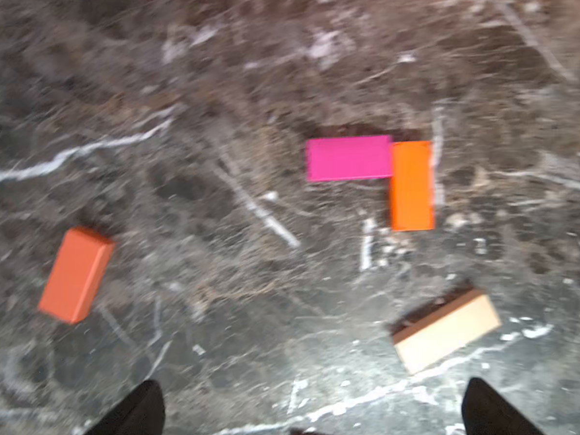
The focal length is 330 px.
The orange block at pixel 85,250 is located 22.0 cm from the end effector's fingertips.
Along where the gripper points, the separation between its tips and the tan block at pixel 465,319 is 11.8 cm.
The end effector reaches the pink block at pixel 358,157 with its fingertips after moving 3.5 cm to the right, 1.4 cm up and 16.4 cm forward.
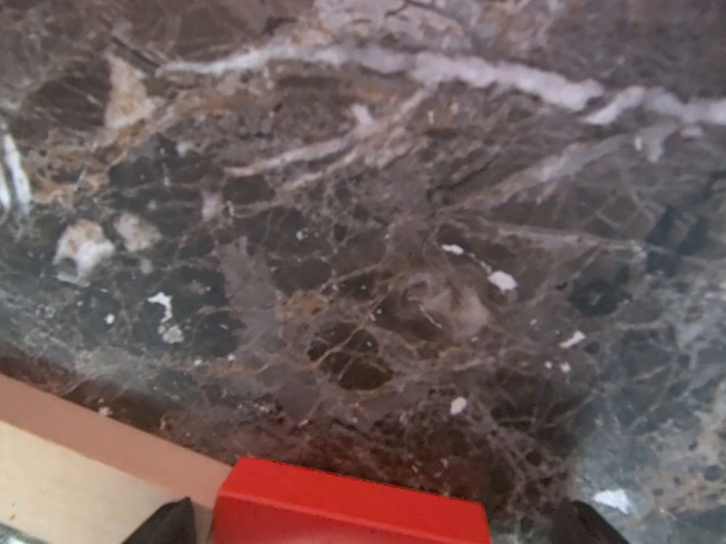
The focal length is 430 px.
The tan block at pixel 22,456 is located 8.1 cm from the end effector's fingertips.
